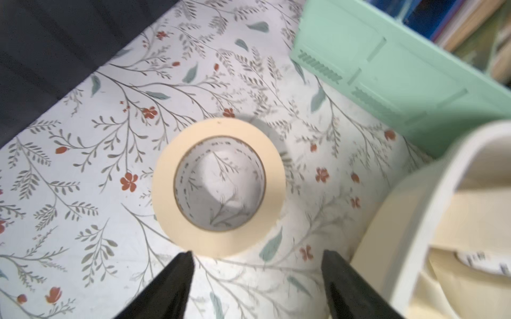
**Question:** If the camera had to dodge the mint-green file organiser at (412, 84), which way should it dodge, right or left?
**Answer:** Left

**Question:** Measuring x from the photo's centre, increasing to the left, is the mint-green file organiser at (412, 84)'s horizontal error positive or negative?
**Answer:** Negative

